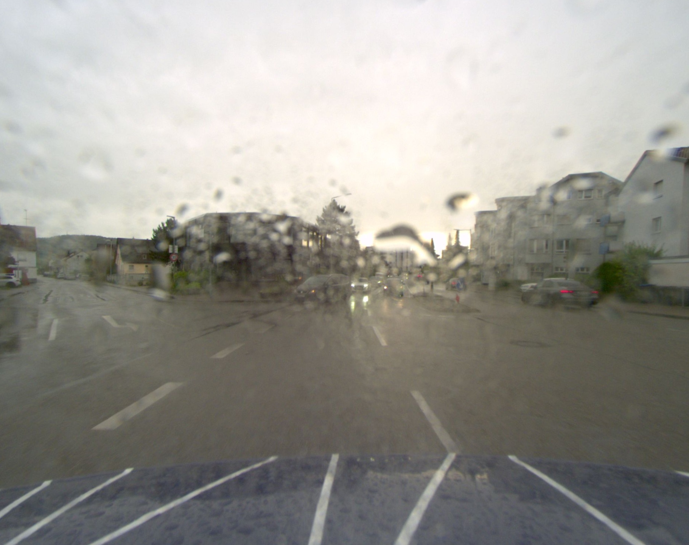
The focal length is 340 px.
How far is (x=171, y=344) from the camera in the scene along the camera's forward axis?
8.42 metres

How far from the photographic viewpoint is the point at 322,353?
7.56m

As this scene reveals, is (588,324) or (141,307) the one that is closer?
(588,324)

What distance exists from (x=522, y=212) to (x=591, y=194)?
710 centimetres

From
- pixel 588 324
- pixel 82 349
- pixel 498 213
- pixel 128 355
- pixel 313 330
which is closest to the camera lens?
pixel 128 355

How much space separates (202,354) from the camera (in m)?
7.26

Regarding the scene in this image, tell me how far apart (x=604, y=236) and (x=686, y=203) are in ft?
57.6

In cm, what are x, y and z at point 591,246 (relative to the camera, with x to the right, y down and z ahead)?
(2764, -285, 3956)

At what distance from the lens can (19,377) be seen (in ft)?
18.5

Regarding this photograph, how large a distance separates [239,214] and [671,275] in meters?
32.9

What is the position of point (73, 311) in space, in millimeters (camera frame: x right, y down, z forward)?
(-12686, 1801, 15633)

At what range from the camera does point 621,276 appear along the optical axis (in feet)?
70.8

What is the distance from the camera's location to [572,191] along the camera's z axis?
40547 mm

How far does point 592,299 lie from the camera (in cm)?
1528

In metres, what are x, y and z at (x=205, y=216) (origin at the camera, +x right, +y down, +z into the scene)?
(-14.30, -5.63, 34.94)

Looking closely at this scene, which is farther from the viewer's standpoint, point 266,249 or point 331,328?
point 266,249

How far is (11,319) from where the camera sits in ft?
42.4

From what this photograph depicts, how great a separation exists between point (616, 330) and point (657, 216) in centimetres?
2238

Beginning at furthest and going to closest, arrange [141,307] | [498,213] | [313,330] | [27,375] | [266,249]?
1. [498,213]
2. [266,249]
3. [141,307]
4. [313,330]
5. [27,375]

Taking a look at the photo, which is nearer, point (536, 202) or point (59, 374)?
point (59, 374)

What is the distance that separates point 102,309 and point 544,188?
172 ft

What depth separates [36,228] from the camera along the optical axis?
239ft

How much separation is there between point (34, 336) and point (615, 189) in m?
48.5
